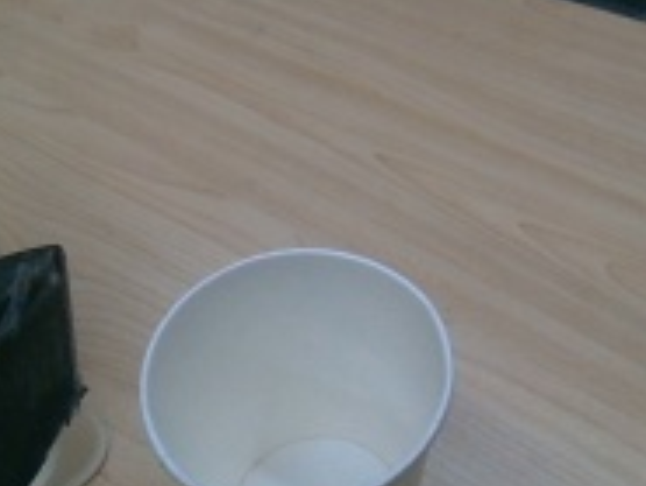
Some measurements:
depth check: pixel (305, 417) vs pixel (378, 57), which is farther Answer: Pixel (378, 57)
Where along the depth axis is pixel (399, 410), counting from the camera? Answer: 8.6in
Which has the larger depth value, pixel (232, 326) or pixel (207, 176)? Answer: Pixel (207, 176)
